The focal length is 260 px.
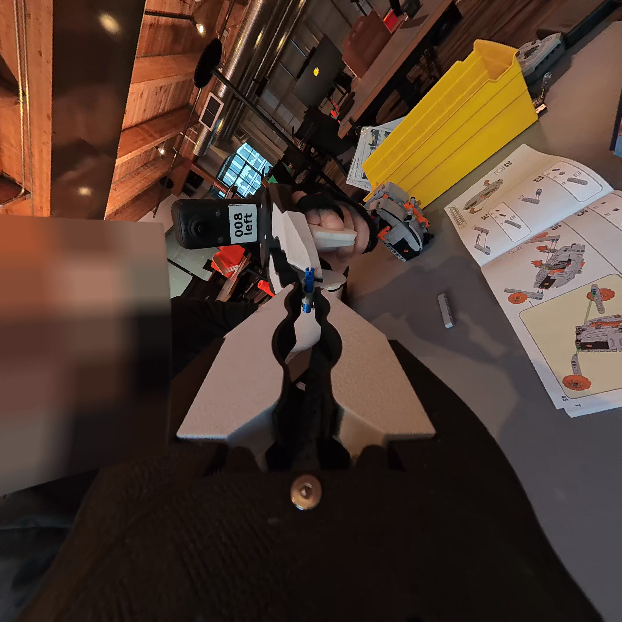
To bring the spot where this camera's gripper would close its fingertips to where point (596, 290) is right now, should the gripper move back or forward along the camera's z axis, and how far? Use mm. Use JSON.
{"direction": "forward", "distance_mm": 63}

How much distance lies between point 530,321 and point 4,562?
1.765 feet

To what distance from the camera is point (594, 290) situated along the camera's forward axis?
8.57 inches

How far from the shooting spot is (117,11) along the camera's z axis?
6.774ft

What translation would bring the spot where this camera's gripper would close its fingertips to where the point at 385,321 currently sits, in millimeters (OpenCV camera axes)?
(121, 30, 267)

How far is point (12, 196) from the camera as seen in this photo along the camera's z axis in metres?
3.201

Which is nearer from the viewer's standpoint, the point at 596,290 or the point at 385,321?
the point at 596,290

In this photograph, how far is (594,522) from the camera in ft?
0.520

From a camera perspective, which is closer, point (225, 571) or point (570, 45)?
point (225, 571)

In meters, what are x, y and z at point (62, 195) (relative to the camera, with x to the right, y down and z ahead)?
(-3.227, -1.497, 3.392)

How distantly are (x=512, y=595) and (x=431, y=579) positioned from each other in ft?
0.038

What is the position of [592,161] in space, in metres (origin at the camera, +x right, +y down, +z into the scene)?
(0.305, -0.162, 0.283)

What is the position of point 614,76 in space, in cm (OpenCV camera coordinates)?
(37.0, -28.6, 31.8)

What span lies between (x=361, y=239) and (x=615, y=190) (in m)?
0.239

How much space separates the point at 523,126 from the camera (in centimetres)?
39.0

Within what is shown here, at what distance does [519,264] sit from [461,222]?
13.6 centimetres

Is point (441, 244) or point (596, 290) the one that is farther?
point (441, 244)

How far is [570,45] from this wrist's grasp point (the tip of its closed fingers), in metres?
0.626

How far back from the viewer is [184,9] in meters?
4.222

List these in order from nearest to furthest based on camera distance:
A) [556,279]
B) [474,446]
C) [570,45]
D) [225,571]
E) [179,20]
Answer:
[225,571] < [474,446] < [556,279] < [570,45] < [179,20]

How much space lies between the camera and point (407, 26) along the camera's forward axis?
1.615 m

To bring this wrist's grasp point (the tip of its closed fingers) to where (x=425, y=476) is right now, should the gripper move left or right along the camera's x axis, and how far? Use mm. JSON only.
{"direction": "right", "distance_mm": 26}

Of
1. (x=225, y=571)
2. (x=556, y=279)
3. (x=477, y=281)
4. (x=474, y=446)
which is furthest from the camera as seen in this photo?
(x=477, y=281)

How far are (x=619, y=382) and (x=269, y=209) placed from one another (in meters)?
0.289

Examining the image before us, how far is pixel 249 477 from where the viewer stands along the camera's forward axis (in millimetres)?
53

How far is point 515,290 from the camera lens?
0.266m

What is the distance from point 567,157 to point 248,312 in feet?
1.651
